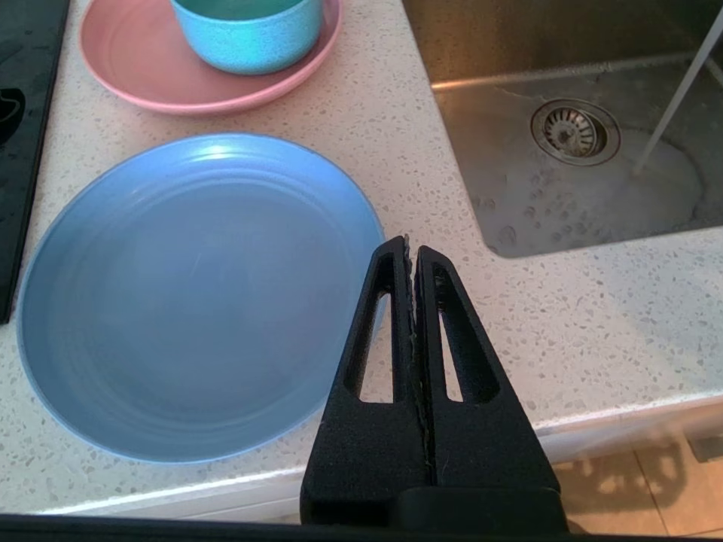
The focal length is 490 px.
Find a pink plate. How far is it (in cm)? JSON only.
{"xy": [141, 61], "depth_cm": 38.8}
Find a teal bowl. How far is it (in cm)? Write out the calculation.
Pixel: (252, 36)
Edge pixels: (185, 37), (317, 37)
Apparent span = 317 - 185 = 132 px
Actual span ~ 9.6 cm
Depth = focal length * actual span / apparent span = 490 * 9.6 / 132 = 35.6 cm
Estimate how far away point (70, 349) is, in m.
0.273
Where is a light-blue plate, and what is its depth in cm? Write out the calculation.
Pixel: (192, 287)
Edge pixels: (131, 458), (248, 134)
Apparent span = sqrt((248 - 131)**2 + (458 - 134)**2) = 344 px
Actual span ~ 20.4 cm
Depth = focal length * actual span / apparent span = 490 * 20.4 / 344 = 29.1 cm
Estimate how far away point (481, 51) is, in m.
0.644
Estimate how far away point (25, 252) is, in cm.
31.6
